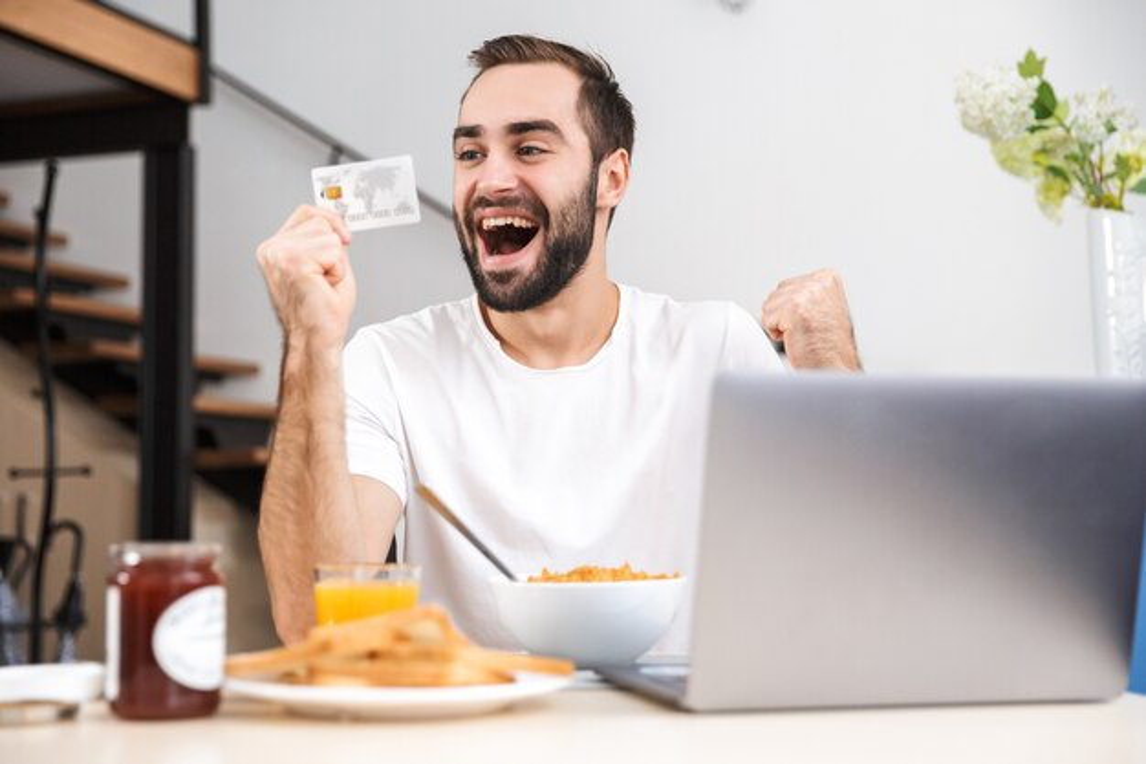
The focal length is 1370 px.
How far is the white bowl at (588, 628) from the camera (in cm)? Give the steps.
Edge pixels: (494, 600), (680, 599)
Physical span ≈ 14.5 cm
Apparent span = √((680 − 494)² + (600 − 599)²) = 186 px
Depth = focal length × physical span / apparent span = 1370 × 14.5 / 186 = 106.8 cm
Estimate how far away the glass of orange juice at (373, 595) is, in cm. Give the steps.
Edge pixels: (314, 595), (419, 593)
Physical span ≈ 7.7 cm
Apparent span = √((419 − 314)² + (595 − 593)²) = 105 px
Depth = focal length × physical span / apparent span = 1370 × 7.7 / 105 = 100.5 cm
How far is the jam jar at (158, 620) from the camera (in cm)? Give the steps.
Edge pixels: (166, 542), (166, 720)
Physical span ≈ 10.4 cm
Apparent span = 720 − 542 = 178 px
Depth = focal length × physical span / apparent span = 1370 × 10.4 / 178 = 80.0 cm
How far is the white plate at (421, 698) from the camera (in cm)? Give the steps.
Edge pixels: (224, 692), (568, 687)
Physical span ≈ 19.4 cm
Apparent span = √((568 − 224)² + (692 − 687)²) = 344 px
Depth = focal length × physical span / apparent span = 1370 × 19.4 / 344 = 77.3 cm
